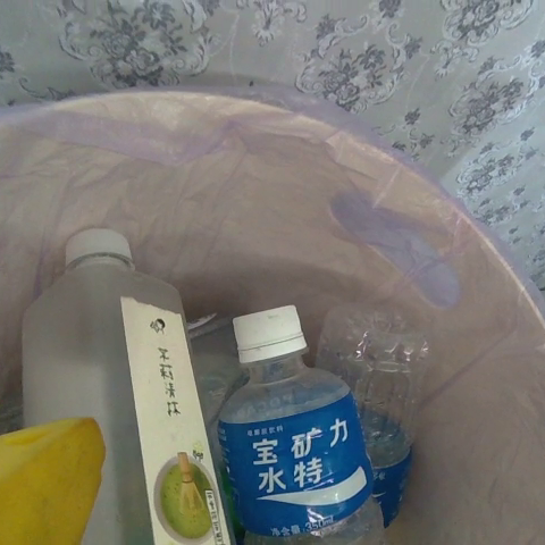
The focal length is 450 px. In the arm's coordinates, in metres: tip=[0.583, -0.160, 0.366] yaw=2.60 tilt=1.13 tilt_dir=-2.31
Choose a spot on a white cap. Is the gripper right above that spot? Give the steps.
White cap: pixel (270, 334)
Going straight down, the gripper lands at: (226, 511)
Error right in the image ≈ 0.007 m
Error up in the image ≈ 0.066 m
Image right, in the arm's axes = (cos(yaw), sin(yaw)) = (cos(2.60), sin(2.60)) = (-0.857, 0.516)
Image up, in the arm's axes = (-sin(yaw), cos(yaw)) = (-0.516, -0.857)
Move = error right × image right + error up × image up = 0.007 × (-0.857, 0.516) + 0.066 × (-0.516, -0.857) = (-0.040, -0.053) m
Goal = tip + move = (0.583, -0.160) + (-0.040, -0.053) = (0.543, -0.213) m
Length of the move = √((-0.040)² + (-0.053)²) = 0.066 m
Lined up (within 0.02 m)? 0.066 ≥ 0.02, so no
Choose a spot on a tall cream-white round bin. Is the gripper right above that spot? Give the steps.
Tall cream-white round bin: pixel (258, 201)
Going straight down, the gripper lands at: (226, 511)
Error right in the image ≈ -0.003 m
Error up in the image ≈ 0.157 m
Image right, in the arm's axes = (cos(yaw), sin(yaw)) = (cos(2.60), sin(2.60)) = (-0.857, 0.516)
Image up, in the arm's axes = (-sin(yaw), cos(yaw)) = (-0.516, -0.857)
Move = error right × image right + error up × image up = -0.003 × (-0.857, 0.516) + 0.157 × (-0.516, -0.857) = (-0.078, -0.136) m
Goal = tip + move = (0.583, -0.160) + (-0.078, -0.136) = (0.505, -0.296) m
Length of the move = √((-0.078)² + (-0.136)²) = 0.157 m
Lined up (within 0.02 m)? 0.157 ≥ 0.02, so no
